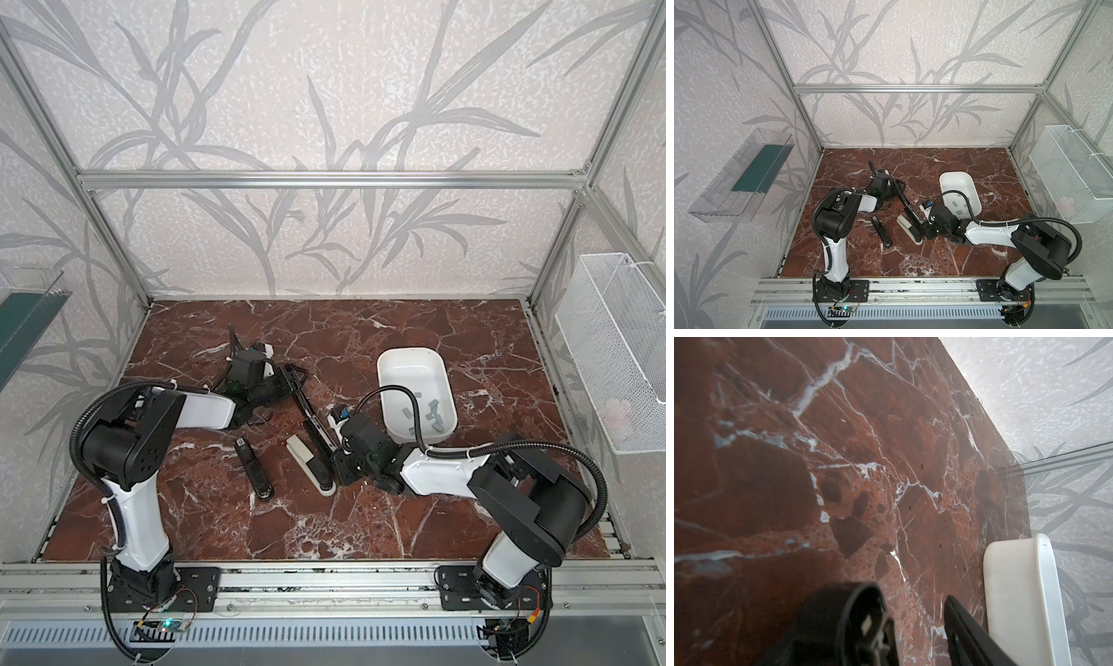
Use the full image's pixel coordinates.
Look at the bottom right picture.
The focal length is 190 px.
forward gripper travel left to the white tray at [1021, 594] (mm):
81
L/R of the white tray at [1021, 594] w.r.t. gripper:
right
